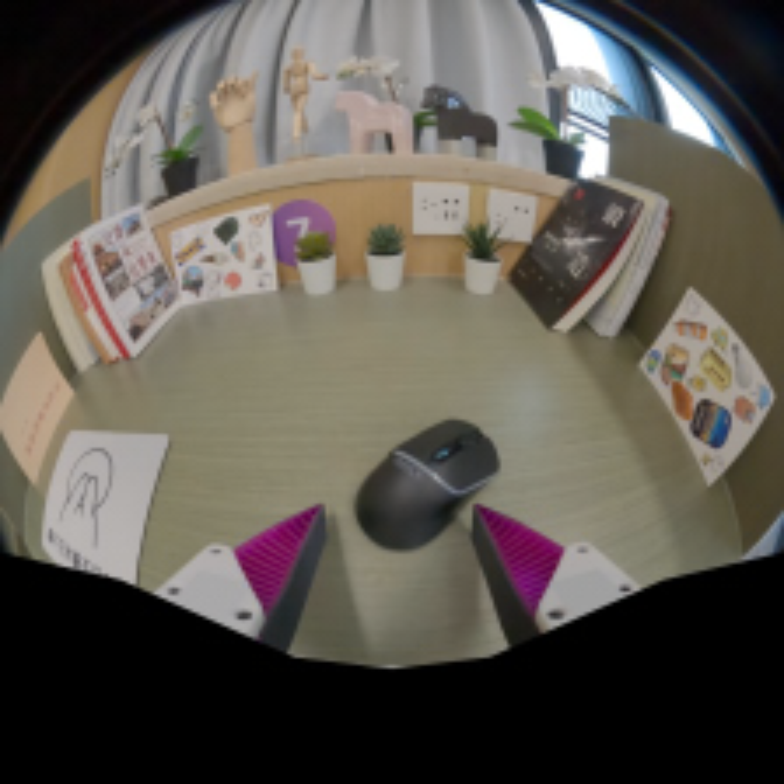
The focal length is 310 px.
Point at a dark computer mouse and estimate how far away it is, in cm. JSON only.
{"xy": [421, 484], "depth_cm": 17.8}
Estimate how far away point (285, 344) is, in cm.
34.5
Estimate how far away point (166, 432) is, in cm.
24.5
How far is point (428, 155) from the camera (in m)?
0.342
